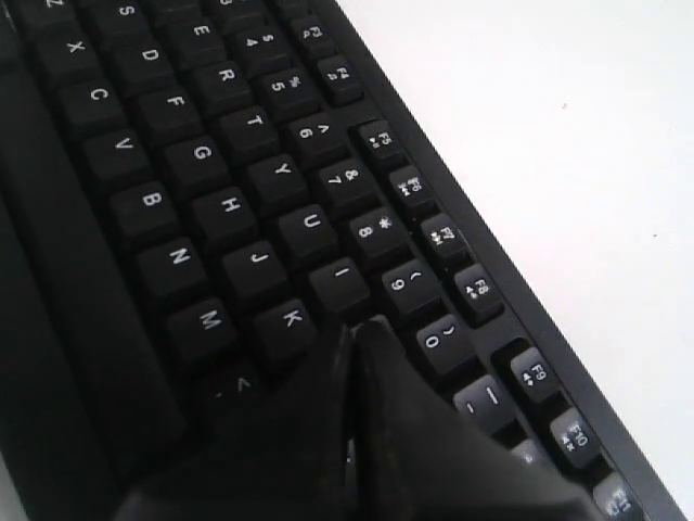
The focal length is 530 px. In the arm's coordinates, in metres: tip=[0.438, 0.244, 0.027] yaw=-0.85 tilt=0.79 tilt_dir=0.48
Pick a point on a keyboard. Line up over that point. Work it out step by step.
Keyboard: pixel (222, 183)
Where the gripper would land: (332, 398)
Error right in the image ≈ -0.033 m
Error up in the image ≈ 0.060 m
Image right, in the arm's axes = (cos(yaw), sin(yaw)) = (cos(-0.85), sin(-0.85)) = (0.660, -0.751)
Image up, in the arm's axes = (-sin(yaw), cos(yaw)) = (0.751, 0.660)
Move = error right · image right + error up · image up = -0.033 · (0.660, -0.751) + 0.060 · (0.751, 0.660) = (0.023, 0.064) m
New position = tip + move = (0.438, 0.244) + (0.023, 0.064) = (0.461, 0.308) m
Length of the move = √(0.023² + 0.064²) = 0.068 m
Already lined up (within 0.02 m)? 0.068 ≥ 0.02, so no
